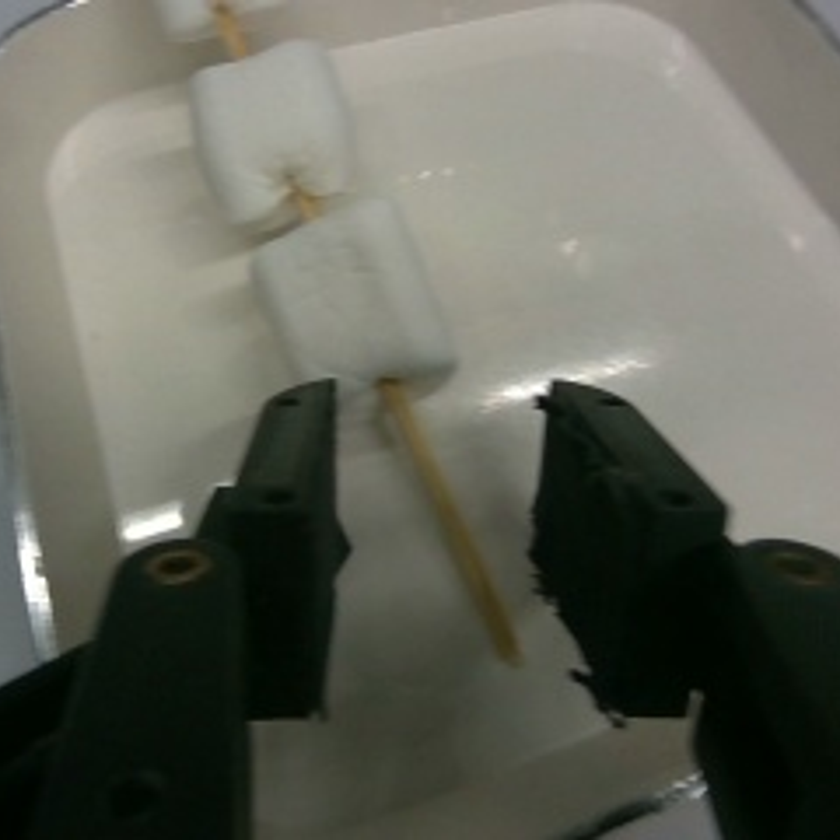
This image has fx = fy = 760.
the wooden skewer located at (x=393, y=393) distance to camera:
113 millimetres
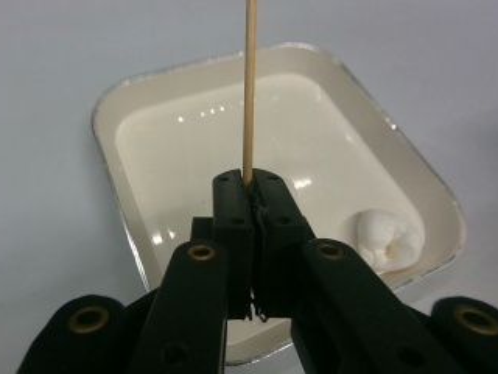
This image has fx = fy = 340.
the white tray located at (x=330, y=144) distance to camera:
195 millimetres
